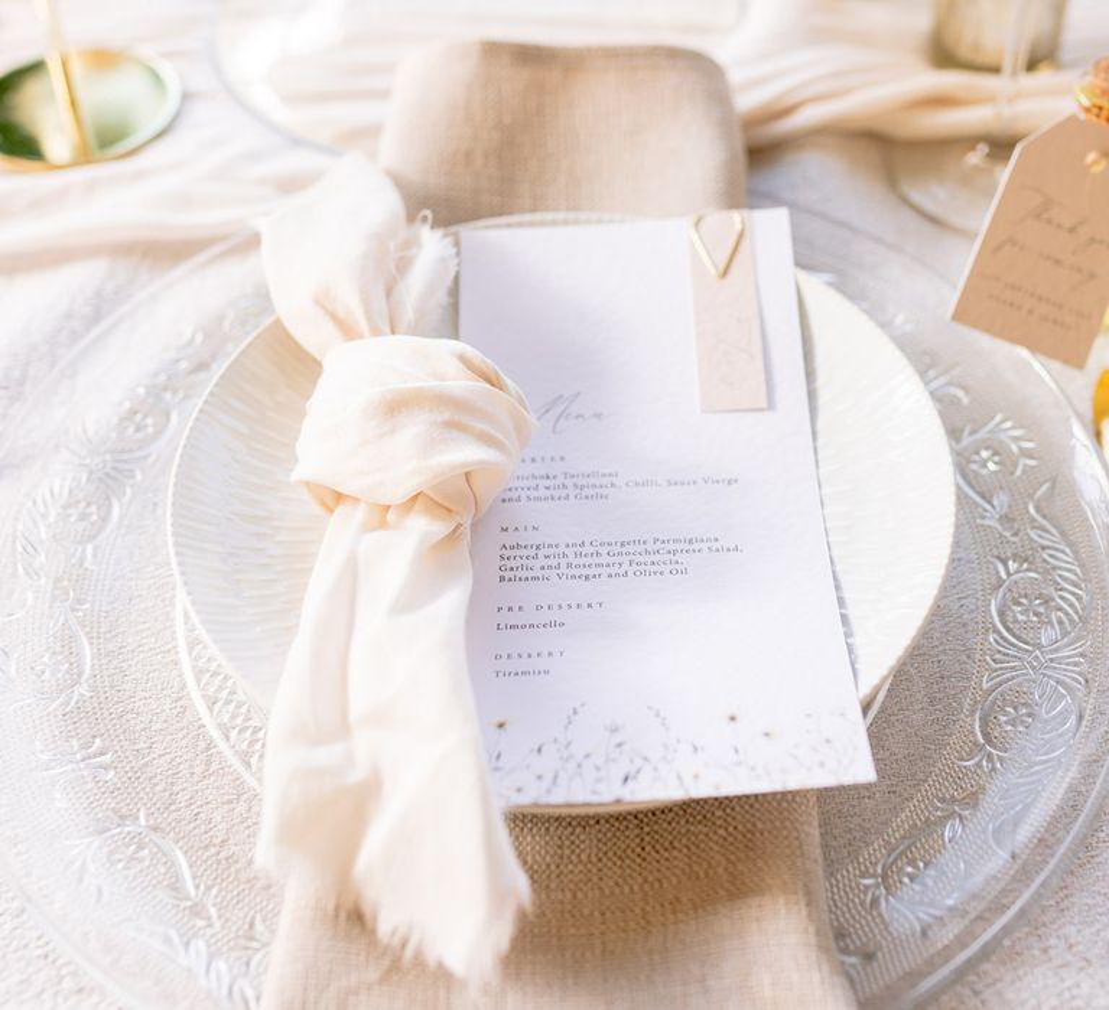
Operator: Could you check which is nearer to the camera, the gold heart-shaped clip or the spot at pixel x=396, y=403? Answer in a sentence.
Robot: The nearer to the camera, of the gold heart-shaped clip and the spot at pixel x=396, y=403, is the spot at pixel x=396, y=403.
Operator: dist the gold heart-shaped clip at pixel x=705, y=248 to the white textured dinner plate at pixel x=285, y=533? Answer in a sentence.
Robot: Measured point to point, the gold heart-shaped clip at pixel x=705, y=248 and the white textured dinner plate at pixel x=285, y=533 are 0.156 m apart.
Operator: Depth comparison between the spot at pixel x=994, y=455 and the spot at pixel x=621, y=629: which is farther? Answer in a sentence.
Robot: Of the spot at pixel x=994, y=455 and the spot at pixel x=621, y=629, the one sitting further away is the spot at pixel x=994, y=455.
